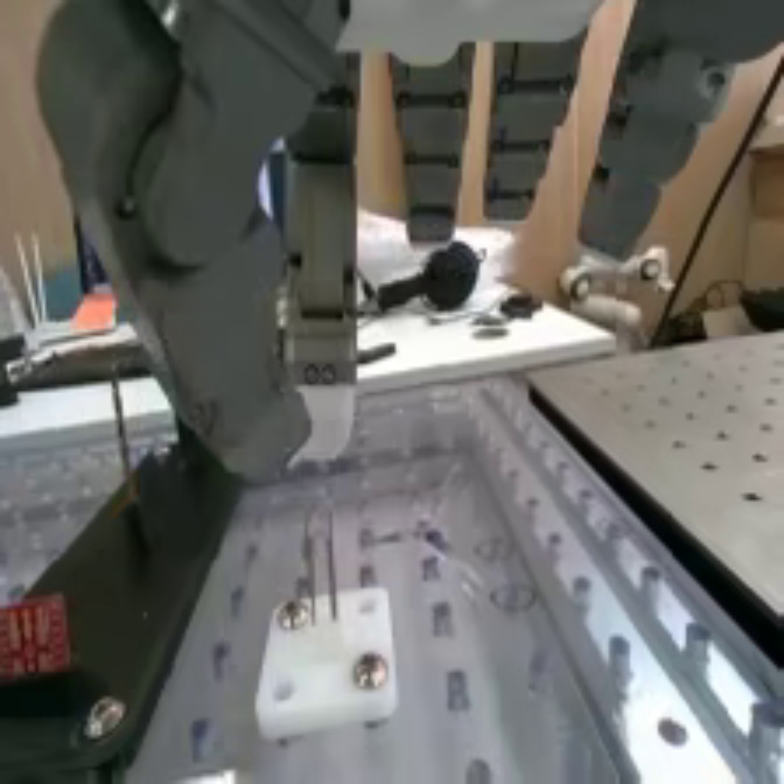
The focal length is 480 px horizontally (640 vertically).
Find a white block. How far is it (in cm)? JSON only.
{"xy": [302, 694], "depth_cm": 13.4}
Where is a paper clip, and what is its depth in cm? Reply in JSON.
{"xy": [334, 568], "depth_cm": 18.1}
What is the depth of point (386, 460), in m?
0.270
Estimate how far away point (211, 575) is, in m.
0.196
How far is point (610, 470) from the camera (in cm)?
24.4
